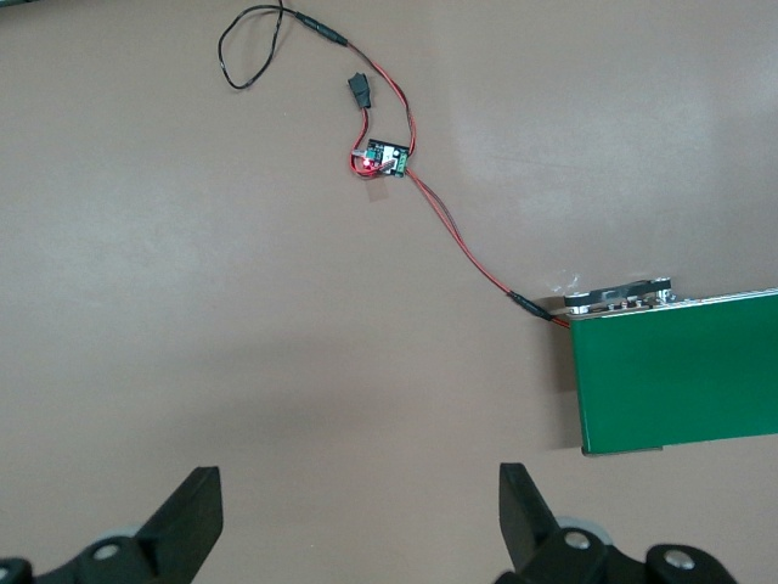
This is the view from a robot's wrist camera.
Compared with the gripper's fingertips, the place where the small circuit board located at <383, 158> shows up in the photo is higher.
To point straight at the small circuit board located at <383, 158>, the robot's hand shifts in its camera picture up.
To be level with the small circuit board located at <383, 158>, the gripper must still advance 401 mm.
